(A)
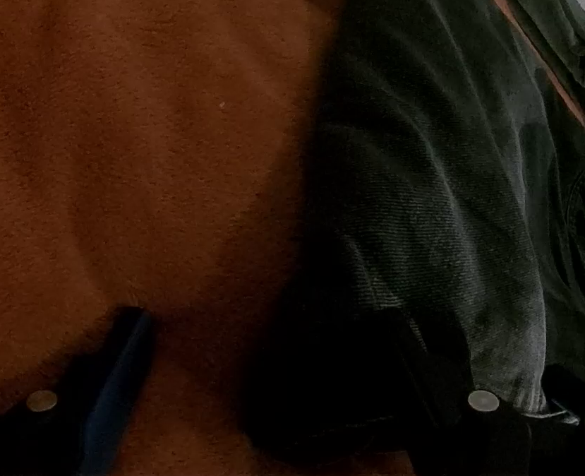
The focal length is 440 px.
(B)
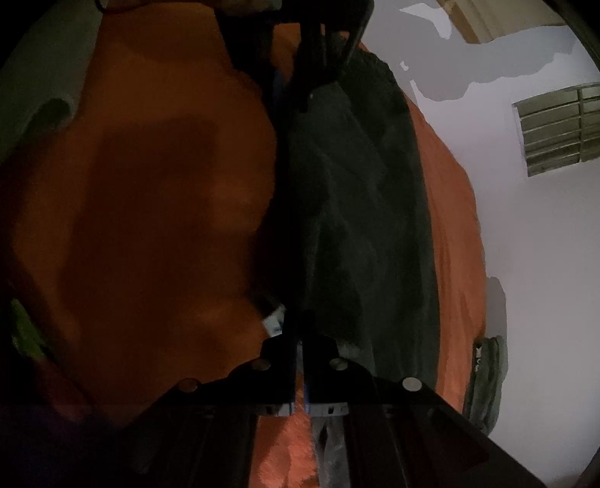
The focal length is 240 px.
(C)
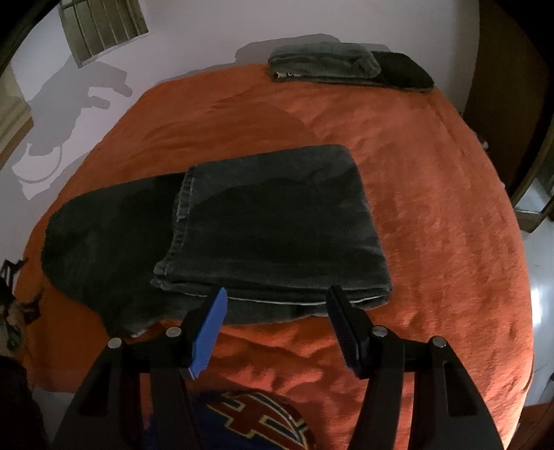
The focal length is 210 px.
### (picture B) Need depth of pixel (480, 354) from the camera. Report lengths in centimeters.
55.9 cm

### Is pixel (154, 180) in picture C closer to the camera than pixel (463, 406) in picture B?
yes

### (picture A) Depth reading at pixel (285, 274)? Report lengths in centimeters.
12.9 cm

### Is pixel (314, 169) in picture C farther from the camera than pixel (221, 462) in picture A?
yes

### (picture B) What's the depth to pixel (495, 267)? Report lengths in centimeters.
90.2 cm

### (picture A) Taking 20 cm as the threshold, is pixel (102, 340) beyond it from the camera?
no

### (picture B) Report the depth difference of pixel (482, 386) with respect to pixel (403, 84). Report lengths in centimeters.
-29.7 cm

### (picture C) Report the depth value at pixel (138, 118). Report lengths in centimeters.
68.3 cm

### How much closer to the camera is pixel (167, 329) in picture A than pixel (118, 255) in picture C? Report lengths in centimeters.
20.2 cm

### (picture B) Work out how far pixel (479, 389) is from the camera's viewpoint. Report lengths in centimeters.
49.3 cm

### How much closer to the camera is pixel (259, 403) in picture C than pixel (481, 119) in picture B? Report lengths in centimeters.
59.6 cm

